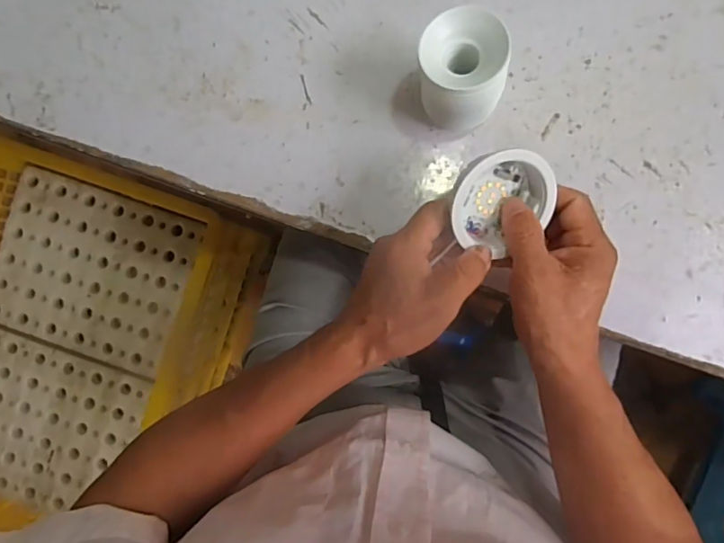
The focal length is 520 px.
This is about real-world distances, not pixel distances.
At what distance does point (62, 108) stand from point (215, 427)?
302 millimetres

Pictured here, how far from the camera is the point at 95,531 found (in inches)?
11.52

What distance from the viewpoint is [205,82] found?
1.388 ft

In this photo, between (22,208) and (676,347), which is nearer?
(676,347)

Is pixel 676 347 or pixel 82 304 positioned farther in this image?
pixel 82 304

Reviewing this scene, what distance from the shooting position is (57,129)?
0.427 meters

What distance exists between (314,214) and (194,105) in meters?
0.135

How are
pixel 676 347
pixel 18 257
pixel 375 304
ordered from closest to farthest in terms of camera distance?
pixel 375 304 → pixel 676 347 → pixel 18 257

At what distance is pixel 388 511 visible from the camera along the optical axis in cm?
31.0

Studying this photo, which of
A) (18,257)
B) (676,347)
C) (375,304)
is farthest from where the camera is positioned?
(18,257)

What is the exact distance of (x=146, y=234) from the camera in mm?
1118

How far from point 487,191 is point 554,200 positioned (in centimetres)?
4.2

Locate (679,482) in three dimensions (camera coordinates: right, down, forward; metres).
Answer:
(0.649, 0.432, 1.092)

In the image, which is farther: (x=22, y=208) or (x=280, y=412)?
(x=22, y=208)

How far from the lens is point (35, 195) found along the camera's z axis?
44.00 inches

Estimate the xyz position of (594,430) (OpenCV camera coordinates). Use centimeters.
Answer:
(15.1, 10.3, 34.4)

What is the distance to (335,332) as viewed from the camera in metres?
0.335

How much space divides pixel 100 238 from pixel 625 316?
106.6 centimetres

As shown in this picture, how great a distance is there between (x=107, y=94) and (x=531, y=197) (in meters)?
0.350

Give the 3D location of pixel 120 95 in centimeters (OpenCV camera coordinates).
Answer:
(-20.3, -14.8, 42.4)

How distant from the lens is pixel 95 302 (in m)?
1.128

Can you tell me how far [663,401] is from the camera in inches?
44.21

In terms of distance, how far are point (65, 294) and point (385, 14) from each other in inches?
39.89
